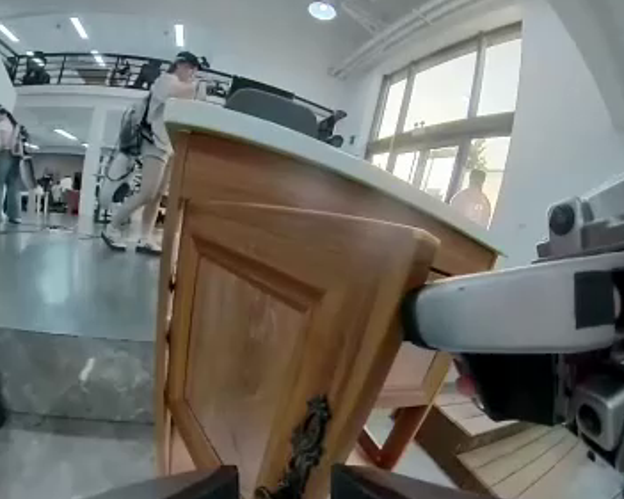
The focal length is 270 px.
I need to know: is pixel (450, 240) nearer the camera than pixel (461, 118) is?
=> yes
I need to know: is pixel (466, 155) nearer the camera than pixel (365, 171) is?
=> no
I need to know: is pixel (520, 435) nearer the camera than pixel (123, 132) is?
=> yes
If you stretched a string from pixel (520, 435) straight to pixel (488, 261), how long would it be?
=> That's roughly 1.175 m.
How far off is pixel (488, 261) from whoever took this picture?
=> Depth: 0.521 m.
